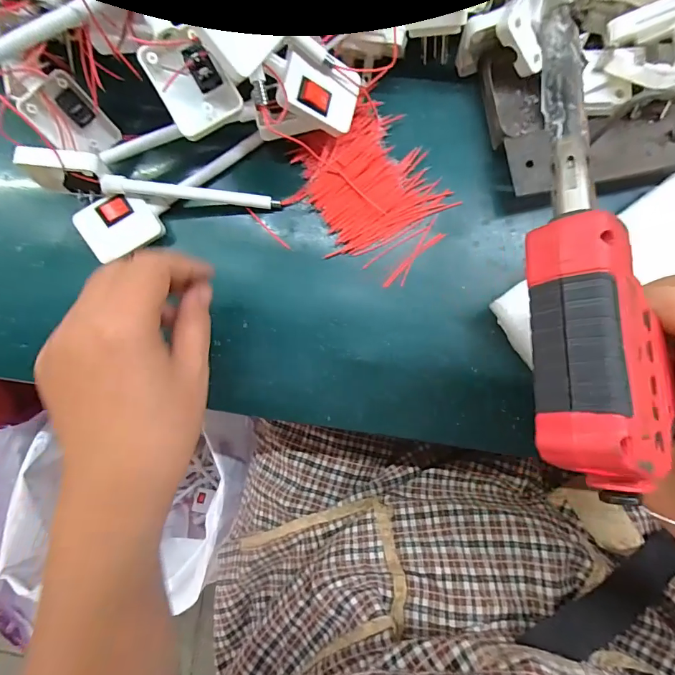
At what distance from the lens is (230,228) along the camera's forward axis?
287 mm

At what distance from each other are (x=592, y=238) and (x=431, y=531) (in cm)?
24.8

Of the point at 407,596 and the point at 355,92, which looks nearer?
the point at 355,92

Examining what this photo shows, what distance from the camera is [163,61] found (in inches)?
8.61

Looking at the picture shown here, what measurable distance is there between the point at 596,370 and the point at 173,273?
19.0 cm

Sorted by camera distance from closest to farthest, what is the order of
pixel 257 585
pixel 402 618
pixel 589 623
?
pixel 589 623
pixel 402 618
pixel 257 585

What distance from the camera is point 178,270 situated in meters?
0.216

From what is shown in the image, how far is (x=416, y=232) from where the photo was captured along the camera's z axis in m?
0.274

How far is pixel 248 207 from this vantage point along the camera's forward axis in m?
0.281

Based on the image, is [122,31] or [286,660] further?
[286,660]

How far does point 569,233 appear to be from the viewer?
0.437ft

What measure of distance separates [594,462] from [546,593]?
21.1 cm

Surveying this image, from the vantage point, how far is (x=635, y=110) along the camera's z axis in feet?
0.804

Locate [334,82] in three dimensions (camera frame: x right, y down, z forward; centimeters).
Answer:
(-0.2, -15.2, 24.5)

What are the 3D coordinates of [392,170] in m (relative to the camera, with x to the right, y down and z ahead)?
(0.036, -0.109, 0.269)

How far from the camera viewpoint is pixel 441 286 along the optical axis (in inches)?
10.53

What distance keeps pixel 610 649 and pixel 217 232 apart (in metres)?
0.373

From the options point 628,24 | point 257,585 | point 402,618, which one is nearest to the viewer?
point 628,24

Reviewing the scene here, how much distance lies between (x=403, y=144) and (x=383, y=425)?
18.8cm

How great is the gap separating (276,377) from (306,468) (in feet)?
0.392

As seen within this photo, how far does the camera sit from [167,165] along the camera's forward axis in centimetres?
30.1

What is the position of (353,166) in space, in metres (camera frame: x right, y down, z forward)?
(0.010, -0.111, 0.268)

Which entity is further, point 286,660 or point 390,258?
point 286,660
